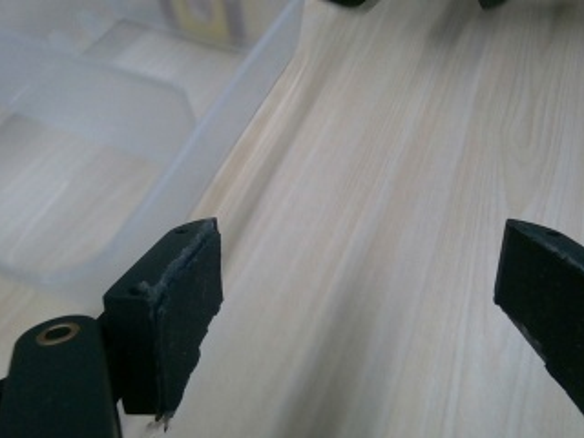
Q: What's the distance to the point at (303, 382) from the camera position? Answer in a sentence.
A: The point at (303, 382) lies at roughly 16.0 cm from the camera.
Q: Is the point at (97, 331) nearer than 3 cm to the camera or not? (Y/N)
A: N
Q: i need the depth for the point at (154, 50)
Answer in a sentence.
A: From where the picture was taken, the point at (154, 50) is about 26.7 cm away.
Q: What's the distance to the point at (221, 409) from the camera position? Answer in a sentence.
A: The point at (221, 409) has a depth from the camera of 15.5 cm.
